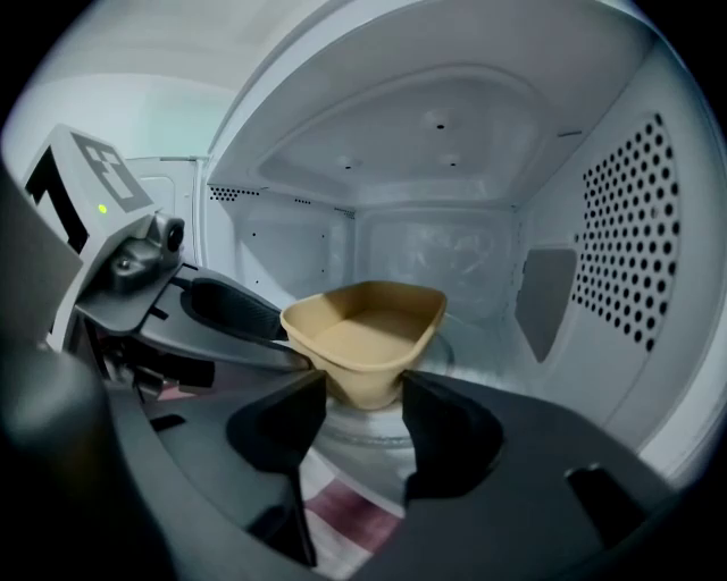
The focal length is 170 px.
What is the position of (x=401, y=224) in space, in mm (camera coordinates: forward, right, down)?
(301, 72, -119)

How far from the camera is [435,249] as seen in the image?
0.911 ft

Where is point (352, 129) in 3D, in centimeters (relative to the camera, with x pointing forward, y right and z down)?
(10.0, -0.7, -11.8)

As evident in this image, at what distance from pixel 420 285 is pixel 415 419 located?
0.26 metres

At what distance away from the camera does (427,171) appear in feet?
0.56

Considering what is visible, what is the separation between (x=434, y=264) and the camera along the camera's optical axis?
11.23 inches

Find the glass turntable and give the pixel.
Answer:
[449,352]

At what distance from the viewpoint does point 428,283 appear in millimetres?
298

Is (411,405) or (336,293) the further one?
(336,293)

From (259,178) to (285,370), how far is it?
183mm

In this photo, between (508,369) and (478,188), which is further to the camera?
(478,188)

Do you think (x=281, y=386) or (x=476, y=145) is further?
(x=476, y=145)

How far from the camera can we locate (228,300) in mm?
121

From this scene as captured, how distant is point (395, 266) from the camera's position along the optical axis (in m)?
0.33

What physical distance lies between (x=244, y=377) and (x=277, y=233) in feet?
0.69

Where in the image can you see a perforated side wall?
(631,226)

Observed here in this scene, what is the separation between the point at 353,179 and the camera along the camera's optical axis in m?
0.21

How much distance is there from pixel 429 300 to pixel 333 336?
102 mm

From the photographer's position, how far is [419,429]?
0.240 feet
